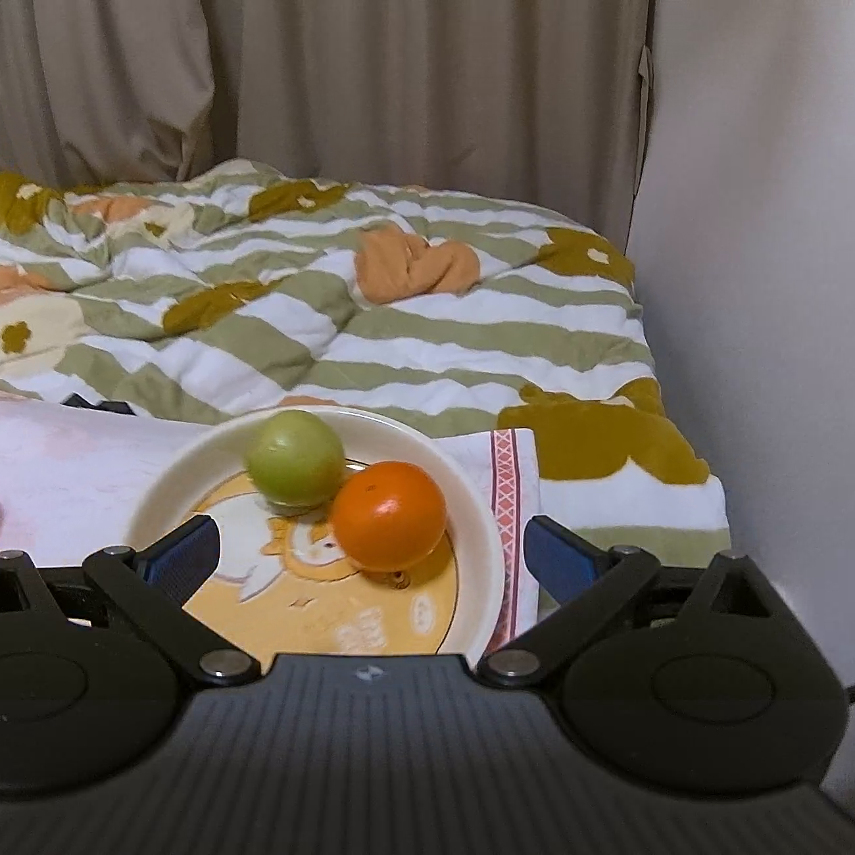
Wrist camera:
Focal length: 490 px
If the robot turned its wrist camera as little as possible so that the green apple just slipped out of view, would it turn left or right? right
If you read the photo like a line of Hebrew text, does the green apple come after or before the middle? after
